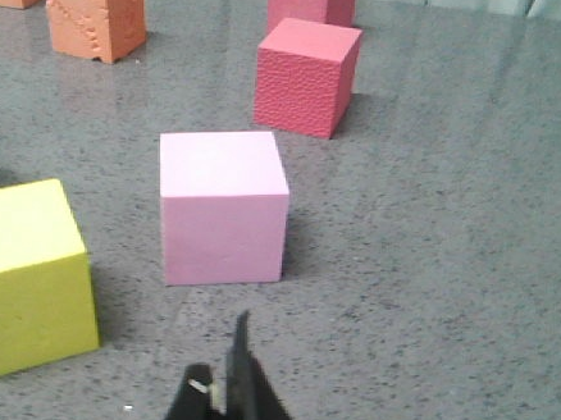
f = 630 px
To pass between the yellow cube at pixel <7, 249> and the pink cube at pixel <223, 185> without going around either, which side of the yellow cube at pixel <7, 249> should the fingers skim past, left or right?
right
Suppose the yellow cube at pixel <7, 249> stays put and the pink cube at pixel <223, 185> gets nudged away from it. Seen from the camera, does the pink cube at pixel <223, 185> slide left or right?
right
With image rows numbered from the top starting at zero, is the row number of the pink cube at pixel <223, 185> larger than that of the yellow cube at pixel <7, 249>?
no
